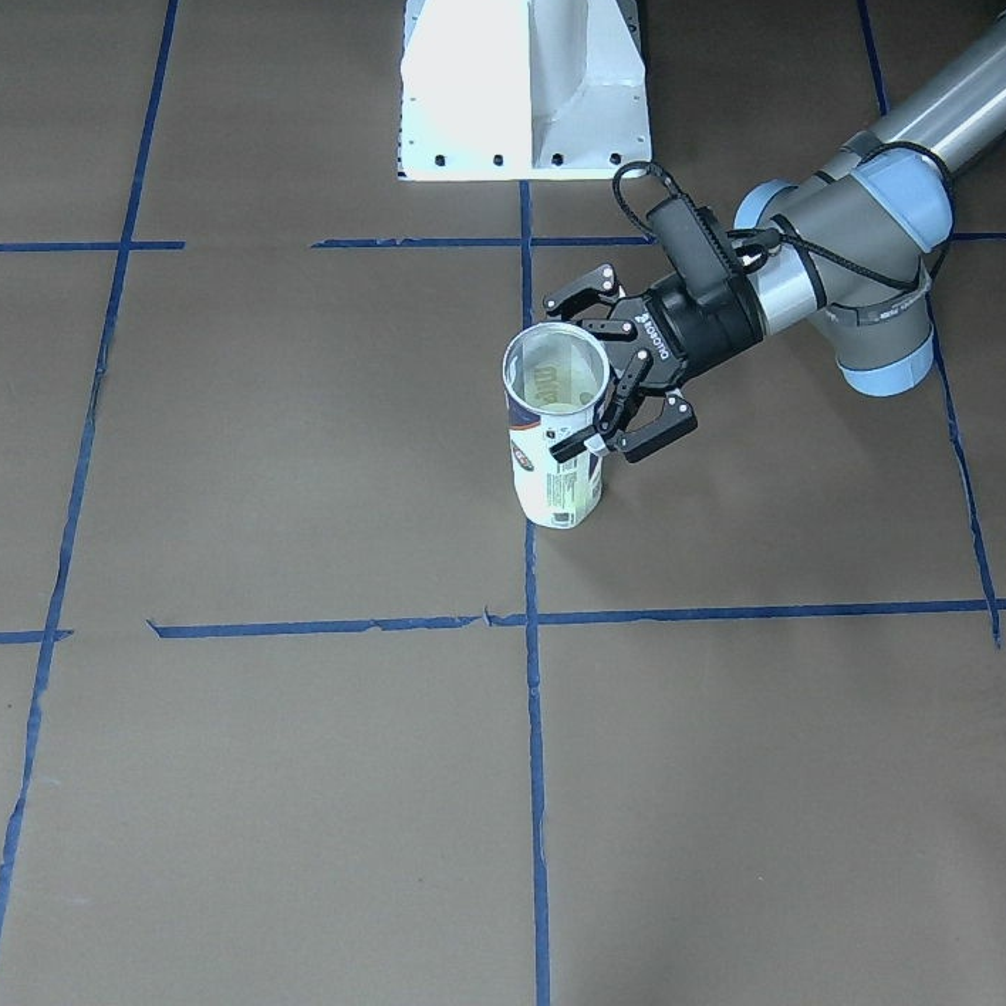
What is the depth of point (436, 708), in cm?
80.3
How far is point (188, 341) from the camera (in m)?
0.928
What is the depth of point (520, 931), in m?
0.733
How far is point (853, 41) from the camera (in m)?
1.132
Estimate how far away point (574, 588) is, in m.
0.845
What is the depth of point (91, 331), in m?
0.928
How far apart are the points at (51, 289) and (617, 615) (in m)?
0.637
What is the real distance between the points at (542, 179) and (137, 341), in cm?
43.2
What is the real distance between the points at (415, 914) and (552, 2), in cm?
80.8
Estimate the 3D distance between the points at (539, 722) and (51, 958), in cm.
39.2
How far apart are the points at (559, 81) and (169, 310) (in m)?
0.454
